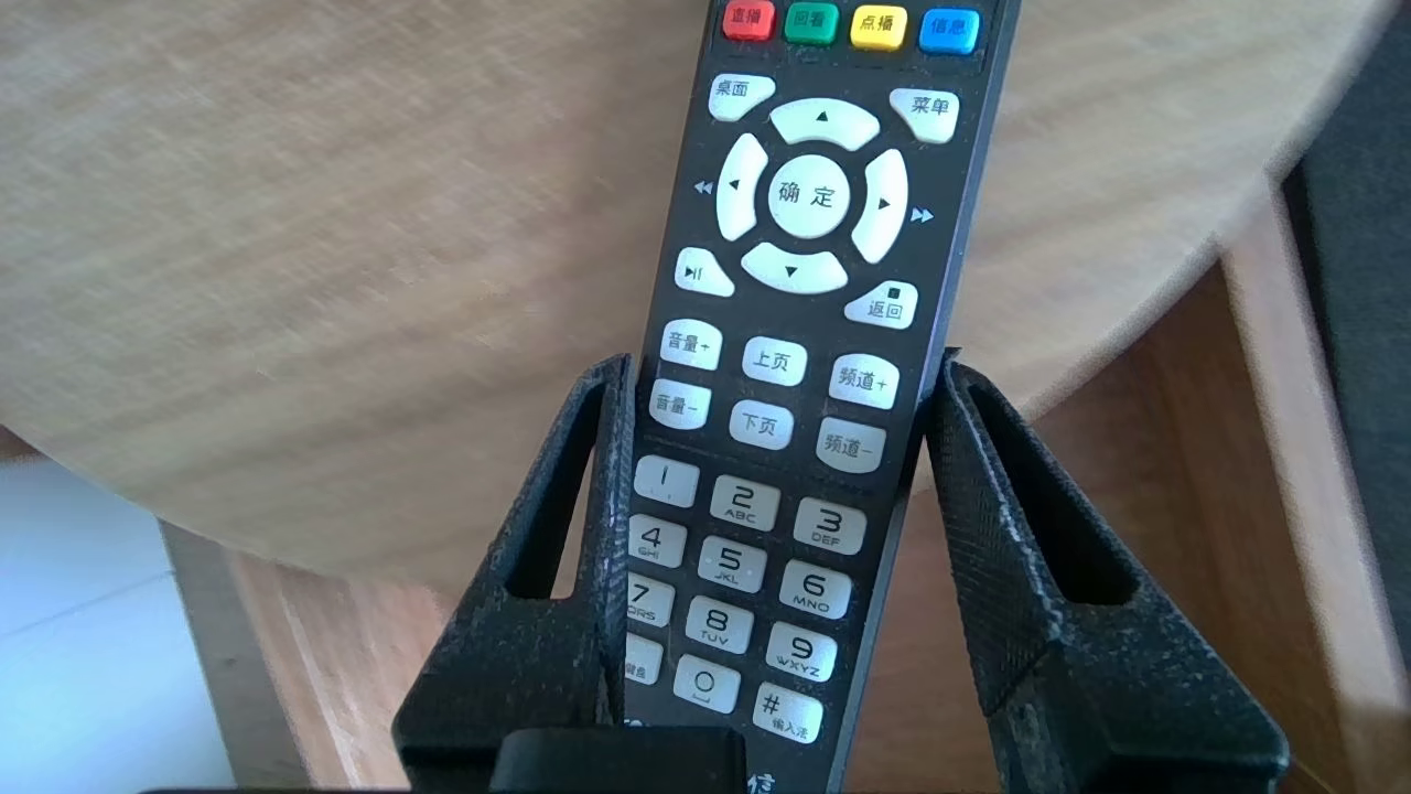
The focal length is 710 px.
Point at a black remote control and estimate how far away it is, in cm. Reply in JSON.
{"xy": [844, 92], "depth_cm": 11.5}
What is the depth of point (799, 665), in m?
0.123
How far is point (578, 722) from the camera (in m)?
0.071
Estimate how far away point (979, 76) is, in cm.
10.9
